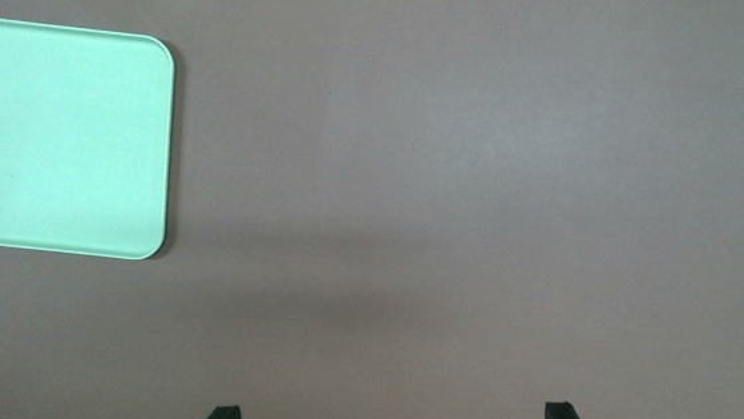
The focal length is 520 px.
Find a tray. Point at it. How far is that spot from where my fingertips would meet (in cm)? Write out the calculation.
Where the fingertips would meet: at (394, 411), depth ≈ 16.4 cm
Tray: at (87, 95), depth ≈ 61.1 cm
Forward = object depth − fingertip depth = 61.1 − 16.4 = 44.7 cm
Right of the fingertips ≈ -39.9 cm
Down from the fingertips ≈ -21.5 cm
Total distance = √(forward² + right² + down²) = √(44.7² + (-39.9)² + (-21.5)²) = 63.7 cm
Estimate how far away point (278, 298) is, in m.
0.639
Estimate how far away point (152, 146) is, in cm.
61.8
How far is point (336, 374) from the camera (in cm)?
64.8
